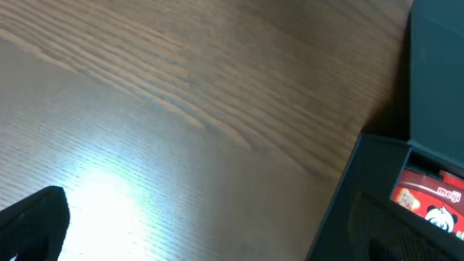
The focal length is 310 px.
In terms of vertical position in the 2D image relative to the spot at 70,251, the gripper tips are further up.
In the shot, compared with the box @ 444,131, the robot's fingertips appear lower.
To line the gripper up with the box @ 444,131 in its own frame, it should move 242 mm to the right and 98 mm down.
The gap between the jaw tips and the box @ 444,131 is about 324 mm.
